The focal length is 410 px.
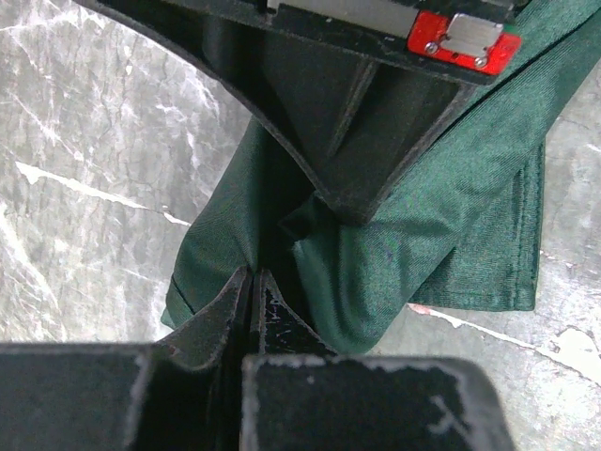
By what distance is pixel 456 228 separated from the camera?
15.7cm

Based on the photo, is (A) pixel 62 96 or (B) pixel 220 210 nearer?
(B) pixel 220 210

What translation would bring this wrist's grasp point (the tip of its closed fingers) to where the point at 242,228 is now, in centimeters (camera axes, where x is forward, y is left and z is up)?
(0.8, 0.6, 1.7)

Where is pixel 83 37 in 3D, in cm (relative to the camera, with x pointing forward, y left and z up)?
(22.0, 12.3, 10.7)

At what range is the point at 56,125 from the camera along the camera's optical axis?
0.746 feet

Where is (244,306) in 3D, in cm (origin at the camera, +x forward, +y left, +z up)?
(10.3, 1.4, -2.1)

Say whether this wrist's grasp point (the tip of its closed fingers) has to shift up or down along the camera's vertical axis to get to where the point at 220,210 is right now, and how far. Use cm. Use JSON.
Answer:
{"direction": "up", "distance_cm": 2.4}

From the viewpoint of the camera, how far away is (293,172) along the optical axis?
0.161 meters

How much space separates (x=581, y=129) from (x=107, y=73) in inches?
8.77

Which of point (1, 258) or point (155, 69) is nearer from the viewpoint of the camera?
point (155, 69)

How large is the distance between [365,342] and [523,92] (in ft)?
0.358

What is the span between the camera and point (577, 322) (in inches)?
6.12

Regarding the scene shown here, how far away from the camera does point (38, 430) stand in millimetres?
29

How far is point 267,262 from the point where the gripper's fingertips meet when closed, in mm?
8

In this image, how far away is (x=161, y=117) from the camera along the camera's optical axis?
20.6 centimetres

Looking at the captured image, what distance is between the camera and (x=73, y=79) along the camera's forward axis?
223 mm

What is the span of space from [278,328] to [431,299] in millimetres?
96

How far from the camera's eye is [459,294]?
0.163m

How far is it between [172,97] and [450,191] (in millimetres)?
141

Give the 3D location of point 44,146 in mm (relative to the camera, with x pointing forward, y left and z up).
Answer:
(231, 153, 47)

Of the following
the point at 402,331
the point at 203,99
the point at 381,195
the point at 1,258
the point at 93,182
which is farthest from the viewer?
the point at 1,258

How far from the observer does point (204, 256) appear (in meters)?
0.166

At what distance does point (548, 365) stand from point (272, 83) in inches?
5.70

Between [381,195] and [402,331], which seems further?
[402,331]

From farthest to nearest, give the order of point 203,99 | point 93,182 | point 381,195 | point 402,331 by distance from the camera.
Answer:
point 93,182
point 203,99
point 402,331
point 381,195

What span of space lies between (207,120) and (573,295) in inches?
6.76

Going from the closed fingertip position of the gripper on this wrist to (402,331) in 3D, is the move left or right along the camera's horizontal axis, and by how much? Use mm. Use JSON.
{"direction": "right", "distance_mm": 59}
